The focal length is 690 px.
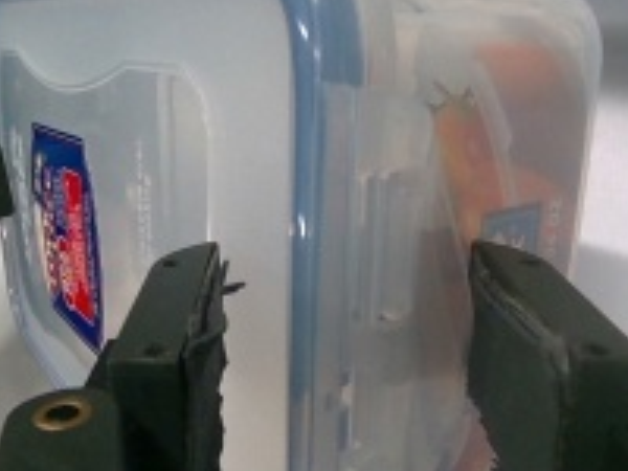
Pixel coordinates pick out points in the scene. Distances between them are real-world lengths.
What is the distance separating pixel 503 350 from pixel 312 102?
0.04 metres

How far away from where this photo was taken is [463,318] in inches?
3.89

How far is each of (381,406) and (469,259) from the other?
0.02 metres

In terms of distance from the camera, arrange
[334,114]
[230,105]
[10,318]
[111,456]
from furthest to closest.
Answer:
[10,318], [230,105], [334,114], [111,456]

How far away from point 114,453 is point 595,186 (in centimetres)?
16.2

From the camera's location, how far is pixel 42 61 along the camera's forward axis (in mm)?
210

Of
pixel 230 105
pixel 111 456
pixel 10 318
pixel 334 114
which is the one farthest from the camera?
pixel 10 318

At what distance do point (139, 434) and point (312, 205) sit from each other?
3.3 cm

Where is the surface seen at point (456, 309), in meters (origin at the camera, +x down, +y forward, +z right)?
(0.011, 0.098, 0.020)

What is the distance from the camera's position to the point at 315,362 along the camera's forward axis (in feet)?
0.28

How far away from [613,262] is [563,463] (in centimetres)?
11.2

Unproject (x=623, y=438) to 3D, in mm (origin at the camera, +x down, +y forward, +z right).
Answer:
(21, 70, 32)

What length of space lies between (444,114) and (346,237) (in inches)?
0.90

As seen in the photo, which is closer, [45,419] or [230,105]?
[45,419]

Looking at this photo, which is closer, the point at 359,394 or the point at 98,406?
the point at 98,406

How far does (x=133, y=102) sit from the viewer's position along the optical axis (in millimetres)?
164

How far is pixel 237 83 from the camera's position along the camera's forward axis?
0.11 m

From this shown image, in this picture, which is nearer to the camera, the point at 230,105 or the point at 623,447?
the point at 623,447

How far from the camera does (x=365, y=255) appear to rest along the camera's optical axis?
0.283ft

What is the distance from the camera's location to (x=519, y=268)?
0.09 m

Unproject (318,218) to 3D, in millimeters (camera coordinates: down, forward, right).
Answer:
(-2, 83, 0)

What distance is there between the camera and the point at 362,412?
91mm

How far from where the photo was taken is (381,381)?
0.09 metres
